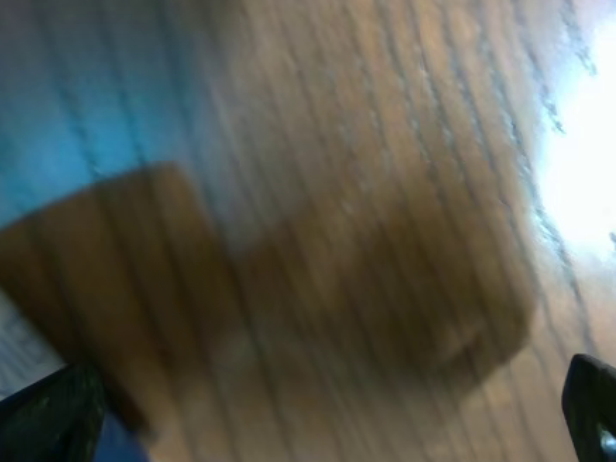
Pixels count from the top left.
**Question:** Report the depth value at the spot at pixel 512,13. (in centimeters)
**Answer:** 8.1 centimeters

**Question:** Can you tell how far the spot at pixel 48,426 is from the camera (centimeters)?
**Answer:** 8.0 centimeters

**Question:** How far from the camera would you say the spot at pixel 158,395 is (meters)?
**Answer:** 0.135 meters

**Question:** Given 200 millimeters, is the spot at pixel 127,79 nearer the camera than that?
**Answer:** Yes

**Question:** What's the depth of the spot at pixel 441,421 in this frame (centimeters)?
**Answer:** 12.0 centimeters

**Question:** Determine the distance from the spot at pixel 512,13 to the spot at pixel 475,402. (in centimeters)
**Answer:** 9.1 centimeters

